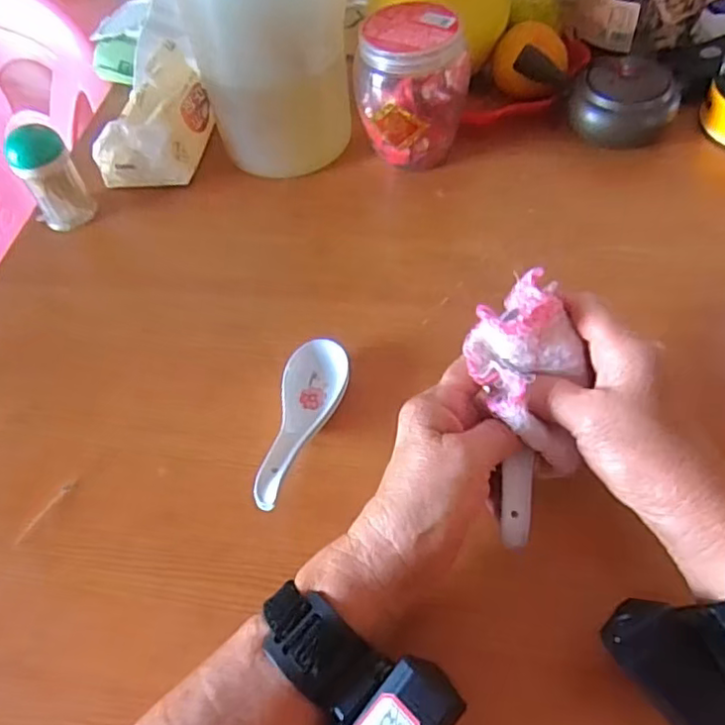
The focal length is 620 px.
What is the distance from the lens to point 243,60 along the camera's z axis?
506 mm

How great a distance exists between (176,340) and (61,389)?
9.2 centimetres

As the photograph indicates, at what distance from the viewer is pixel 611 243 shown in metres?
0.53

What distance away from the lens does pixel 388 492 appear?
31.3cm

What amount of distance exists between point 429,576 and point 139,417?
25.4 centimetres

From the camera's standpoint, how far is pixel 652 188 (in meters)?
0.55

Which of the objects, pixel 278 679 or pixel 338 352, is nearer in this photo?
pixel 278 679

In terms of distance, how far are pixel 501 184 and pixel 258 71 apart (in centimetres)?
23.0

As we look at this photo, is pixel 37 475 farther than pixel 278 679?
Yes

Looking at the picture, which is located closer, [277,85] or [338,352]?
[338,352]

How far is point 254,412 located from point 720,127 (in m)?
0.49

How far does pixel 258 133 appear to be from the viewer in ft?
1.79

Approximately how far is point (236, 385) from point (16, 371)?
0.17 metres

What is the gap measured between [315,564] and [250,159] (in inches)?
15.68

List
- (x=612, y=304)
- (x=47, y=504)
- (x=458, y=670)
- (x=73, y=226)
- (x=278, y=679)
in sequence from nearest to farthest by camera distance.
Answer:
(x=278, y=679)
(x=458, y=670)
(x=47, y=504)
(x=612, y=304)
(x=73, y=226)

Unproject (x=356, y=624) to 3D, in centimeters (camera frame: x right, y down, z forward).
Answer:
(-0.3, 12.5, 29.5)

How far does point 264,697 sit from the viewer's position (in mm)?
277

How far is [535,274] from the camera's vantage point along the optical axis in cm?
36.0

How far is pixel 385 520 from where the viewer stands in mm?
306

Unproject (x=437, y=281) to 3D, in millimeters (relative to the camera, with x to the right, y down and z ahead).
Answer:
(59, -64, 496)

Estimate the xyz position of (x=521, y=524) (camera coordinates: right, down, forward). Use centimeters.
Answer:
(8.6, 8.8, 33.7)

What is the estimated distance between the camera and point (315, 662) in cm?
27.9

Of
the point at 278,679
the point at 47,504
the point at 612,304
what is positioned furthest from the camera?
the point at 612,304
